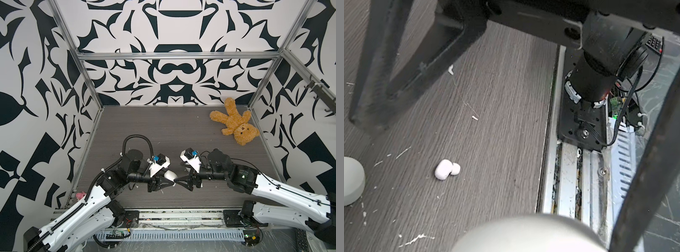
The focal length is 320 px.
The wireless bluetooth earbuds near 447,168 has a depth from the camera of 35 centimeters.
Comparing how far the point at 657,159 and the point at 437,176 are from the camera, the farther is the point at 437,176.
In camera coordinates, the point at 501,114 has a depth of 43 centimeters.
The range from the camera to the point at 623,221 is 8 centimeters.
